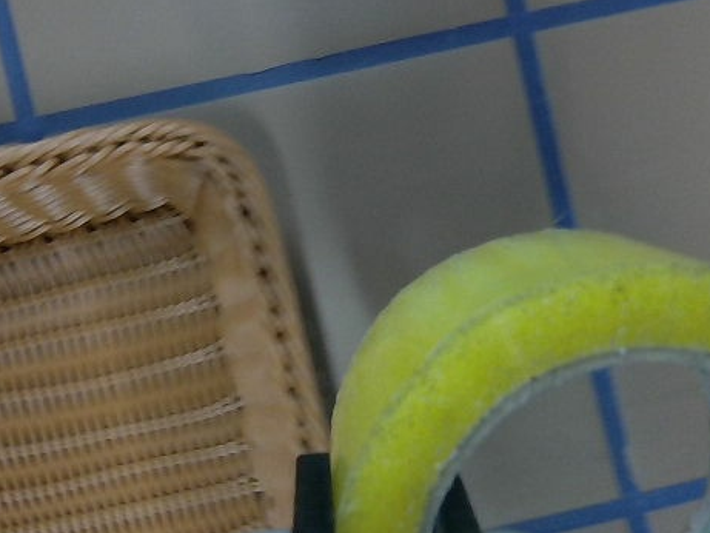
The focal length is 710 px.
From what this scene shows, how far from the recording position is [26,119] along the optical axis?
0.332 meters

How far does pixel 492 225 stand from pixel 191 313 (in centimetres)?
14.9

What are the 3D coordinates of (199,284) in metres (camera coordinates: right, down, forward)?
(-0.074, 0.008, 0.335)

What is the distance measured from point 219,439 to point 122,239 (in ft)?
0.347

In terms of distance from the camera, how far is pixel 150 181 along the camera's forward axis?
302 millimetres

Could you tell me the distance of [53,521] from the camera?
0.333 meters

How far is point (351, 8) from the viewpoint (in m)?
0.335

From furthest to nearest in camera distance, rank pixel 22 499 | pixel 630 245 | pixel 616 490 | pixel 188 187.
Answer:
pixel 616 490
pixel 22 499
pixel 188 187
pixel 630 245

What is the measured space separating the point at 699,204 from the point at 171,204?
0.822 feet

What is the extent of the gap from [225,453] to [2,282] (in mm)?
132

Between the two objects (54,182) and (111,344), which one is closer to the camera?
(54,182)

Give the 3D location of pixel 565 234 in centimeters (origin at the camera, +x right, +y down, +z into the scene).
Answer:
(4.6, -0.7, 16.0)

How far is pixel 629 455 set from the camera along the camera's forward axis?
0.358m

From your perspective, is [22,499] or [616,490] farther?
[616,490]

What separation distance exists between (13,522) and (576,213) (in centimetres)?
30.5

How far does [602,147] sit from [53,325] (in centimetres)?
27.4

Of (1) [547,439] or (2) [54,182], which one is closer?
(2) [54,182]

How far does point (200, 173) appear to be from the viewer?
292 millimetres

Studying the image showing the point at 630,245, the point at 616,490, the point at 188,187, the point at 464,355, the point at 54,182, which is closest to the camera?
the point at 464,355

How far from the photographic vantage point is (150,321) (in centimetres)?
33.4

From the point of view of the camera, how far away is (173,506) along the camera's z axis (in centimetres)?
33.9

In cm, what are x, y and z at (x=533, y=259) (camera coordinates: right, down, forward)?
(3.3, -0.1, 13.5)

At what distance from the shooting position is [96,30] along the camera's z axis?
330 mm
